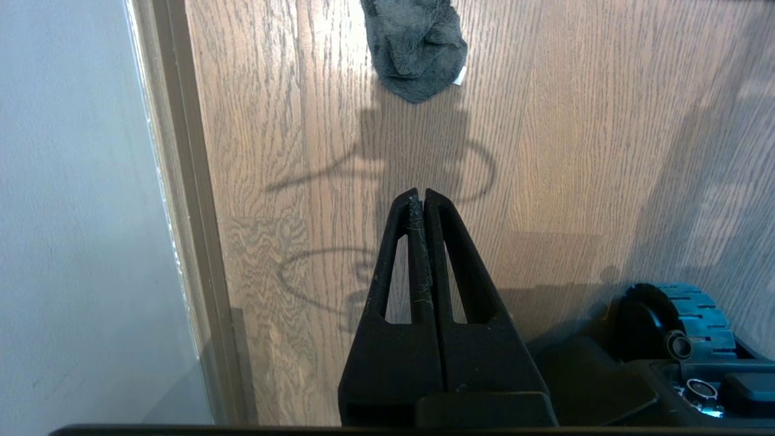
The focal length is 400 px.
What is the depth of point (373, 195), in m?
0.49
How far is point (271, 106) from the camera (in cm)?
44.9
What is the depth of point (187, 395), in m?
0.49
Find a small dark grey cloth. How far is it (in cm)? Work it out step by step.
Pixel: (418, 47)
Edge pixels: (372, 54), (463, 38)
Apparent size = sqrt((463 - 372)^2 + (54 - 38)^2) = 92 px
Real size: about 9.6 cm
Distance = focal length * real size / apparent size = 400 * 9.6 / 92 = 41.7 cm
